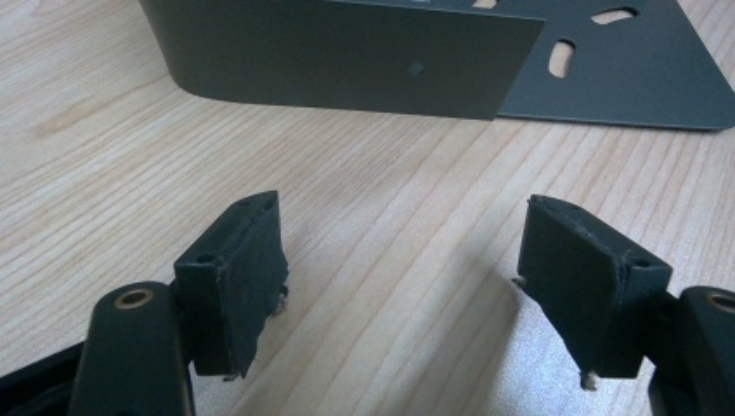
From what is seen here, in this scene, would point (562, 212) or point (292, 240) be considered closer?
point (562, 212)

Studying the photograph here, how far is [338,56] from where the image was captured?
0.374ft

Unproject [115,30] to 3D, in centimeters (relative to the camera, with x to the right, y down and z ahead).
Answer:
(-9.8, -6.9, 14.5)

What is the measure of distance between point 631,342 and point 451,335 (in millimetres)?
44

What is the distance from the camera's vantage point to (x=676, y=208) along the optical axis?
0.124 metres

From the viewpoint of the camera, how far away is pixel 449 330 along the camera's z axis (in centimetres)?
10.0

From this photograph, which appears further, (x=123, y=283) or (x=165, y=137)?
(x=165, y=137)

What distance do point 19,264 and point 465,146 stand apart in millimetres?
135

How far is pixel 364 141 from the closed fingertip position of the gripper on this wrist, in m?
0.035

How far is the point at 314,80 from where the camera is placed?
122 mm

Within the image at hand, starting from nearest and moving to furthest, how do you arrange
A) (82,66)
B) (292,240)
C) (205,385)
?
(205,385), (292,240), (82,66)

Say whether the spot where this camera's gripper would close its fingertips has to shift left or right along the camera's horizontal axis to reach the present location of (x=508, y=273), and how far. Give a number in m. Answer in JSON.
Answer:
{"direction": "right", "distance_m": 0.031}

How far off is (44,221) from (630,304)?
5.60 inches

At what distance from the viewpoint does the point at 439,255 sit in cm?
11.0

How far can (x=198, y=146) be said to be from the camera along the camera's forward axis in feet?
0.400

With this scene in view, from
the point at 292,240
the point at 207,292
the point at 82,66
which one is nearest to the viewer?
the point at 207,292

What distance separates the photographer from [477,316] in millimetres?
102

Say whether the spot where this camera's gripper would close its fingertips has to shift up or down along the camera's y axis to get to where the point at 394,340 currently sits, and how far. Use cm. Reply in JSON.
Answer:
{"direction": "down", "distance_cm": 2.7}

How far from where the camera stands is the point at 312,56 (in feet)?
0.375

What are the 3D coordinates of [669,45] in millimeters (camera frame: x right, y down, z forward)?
(132, -71, 163)

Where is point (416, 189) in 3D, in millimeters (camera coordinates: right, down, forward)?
(16, -6, 120)

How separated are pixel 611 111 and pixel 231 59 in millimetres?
137

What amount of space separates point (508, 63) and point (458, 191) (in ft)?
0.137

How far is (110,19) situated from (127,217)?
92mm

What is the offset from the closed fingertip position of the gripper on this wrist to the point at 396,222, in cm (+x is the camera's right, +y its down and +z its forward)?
(-0.1, -0.3, 0.1)

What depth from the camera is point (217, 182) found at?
116 millimetres

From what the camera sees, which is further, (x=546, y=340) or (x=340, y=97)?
(x=340, y=97)
